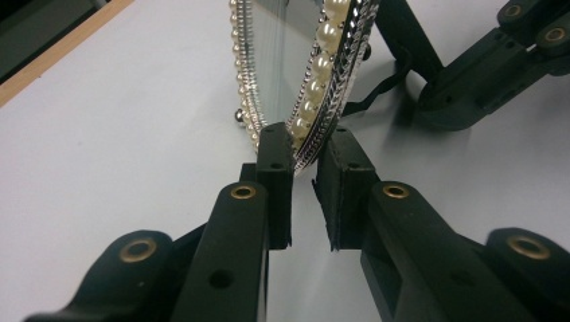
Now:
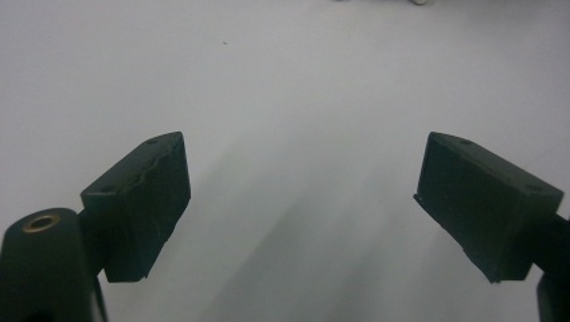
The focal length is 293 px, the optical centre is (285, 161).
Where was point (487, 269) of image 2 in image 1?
on the gripper
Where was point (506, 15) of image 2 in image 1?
[534, 151]
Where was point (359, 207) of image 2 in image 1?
out of view
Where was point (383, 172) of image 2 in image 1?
out of view
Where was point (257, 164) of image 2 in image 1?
out of view
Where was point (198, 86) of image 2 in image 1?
out of view
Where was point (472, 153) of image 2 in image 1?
on the gripper
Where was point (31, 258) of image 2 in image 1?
on the gripper
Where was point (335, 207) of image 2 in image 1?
out of view
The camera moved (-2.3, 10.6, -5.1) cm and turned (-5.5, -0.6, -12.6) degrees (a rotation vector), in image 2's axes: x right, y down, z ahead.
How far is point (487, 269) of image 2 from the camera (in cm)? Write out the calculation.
Same point in image 1: it moves with the camera, so can't triangulate
Estimated depth ≈ 7.1 cm
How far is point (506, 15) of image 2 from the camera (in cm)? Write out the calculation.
Same point in image 1: (534, 151)
Lens distortion: small
With the camera's turn undone = (534, 151) rotated by (5.5, 0.6, 12.6) degrees = (538, 178)
Parallax in y = 178 - 15 = 163 px
Pixels from centre = 178 - 161 = 17 px
Depth = (focal length × move down - pixels from centre × move ahead) / parallax = (293 × 10.6 - 17 × (-5.1)) / 163 = (3105.8 - (-86.7)) / 163 = 3192.5 / 163 = 19.6 cm
